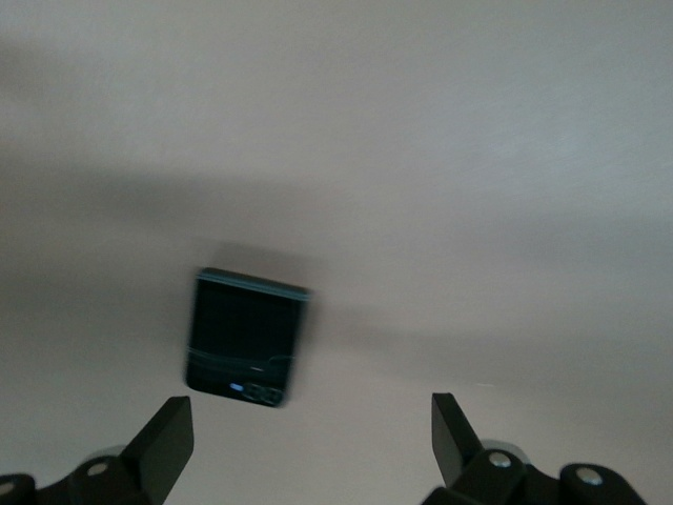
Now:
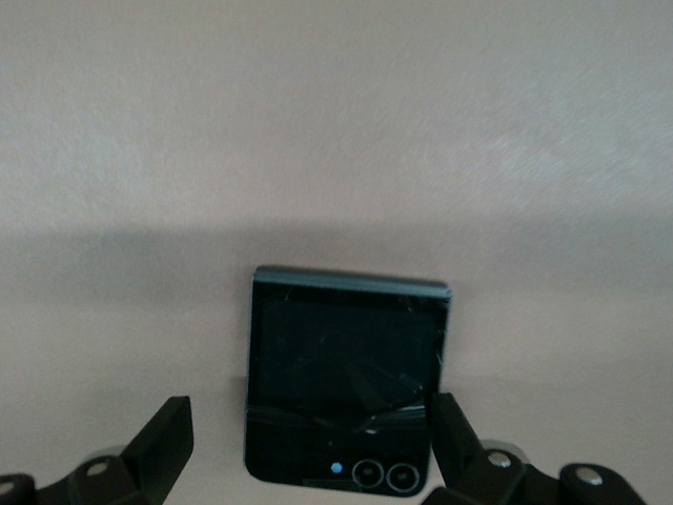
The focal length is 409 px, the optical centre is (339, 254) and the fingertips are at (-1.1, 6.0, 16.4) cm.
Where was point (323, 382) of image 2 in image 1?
[233, 338]
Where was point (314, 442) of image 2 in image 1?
[224, 372]
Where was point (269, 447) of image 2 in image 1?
[199, 372]
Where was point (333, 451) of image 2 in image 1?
[234, 376]
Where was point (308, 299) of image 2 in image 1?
[229, 292]
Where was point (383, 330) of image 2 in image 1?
[269, 314]
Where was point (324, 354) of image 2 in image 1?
[235, 322]
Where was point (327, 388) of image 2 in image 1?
[234, 341]
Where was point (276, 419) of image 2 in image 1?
[204, 358]
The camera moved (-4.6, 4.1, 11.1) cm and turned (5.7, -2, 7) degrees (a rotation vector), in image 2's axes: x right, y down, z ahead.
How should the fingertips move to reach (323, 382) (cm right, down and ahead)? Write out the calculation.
Same point in image 1: (233, 338)
Lens distortion: small
Without the rotation = (233, 338) rotated by (-5.7, 2, -7) degrees = (259, 392)
Shift in x = 259 - 323 = -64 px
Pixels from centre = 259 - 339 = -80 px
Depth = (focal length * move right - pixels from centre * move ahead) / shift = (409 * (-4.6) - (-80) * 11.1) / (-64) = (-1881.4 - (-888)) / (-64) = -993.4 / (-64) = 15.5 cm
Right of the camera = (x - centre x) * depth / focal length = (323 - 339) * 15.5 / 409 = -0.6 cm
Down from the camera = (y - centre y) * depth / focal length = (382 - 254) * 15.5 / 409 = 4.9 cm
From the fingertips = (right, down, depth) - fingertips = (-0.6, 4.9, 15.5) - (-1.1, 6.0, 16.4) = (0.5, -1.1, -0.9) cm
Between the fingers? maybe
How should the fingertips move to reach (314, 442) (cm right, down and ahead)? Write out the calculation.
Same point in image 1: (224, 372)
Lens distortion: small
Without the rotation = (224, 372) rotated by (-5.7, 2, -7) degrees = (253, 429)
Shift in x = 253 - 314 = -61 px
Pixels from centre = 253 - 339 = -86 px
Depth = (focal length * move right - pixels from centre * move ahead) / shift = (409 * (-4.6) - (-86) * 11.1) / (-61) = (-1881.4 - (-954.6)) / (-61) = -926.8 / (-61) = 15.2 cm
Right of the camera = (x - centre x) * depth / focal length = (314 - 339) * 15.2 / 409 = -0.9 cm
Down from the camera = (y - centre y) * depth / focal length = (442 - 254) * 15.2 / 409 = 7.0 cm
From the fingertips = (right, down, depth) - fingertips = (-0.9, 7.0, 15.2) - (-1.1, 6.0, 16.4) = (0.2, 1.0, -1.2) cm
Between the fingers? yes
